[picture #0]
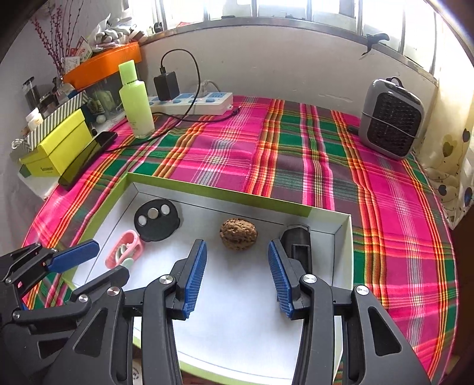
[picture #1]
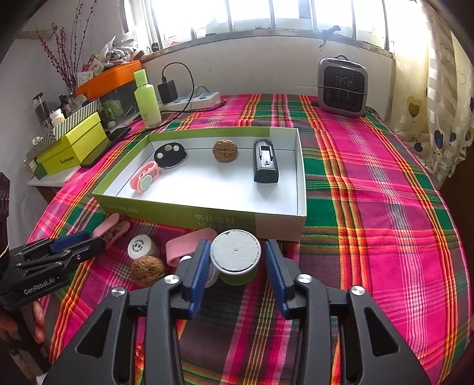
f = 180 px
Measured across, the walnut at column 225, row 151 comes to 32 mm.
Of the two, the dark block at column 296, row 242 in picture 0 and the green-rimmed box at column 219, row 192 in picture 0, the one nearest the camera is the dark block.
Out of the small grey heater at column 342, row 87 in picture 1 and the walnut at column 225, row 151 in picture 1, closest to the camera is the walnut.
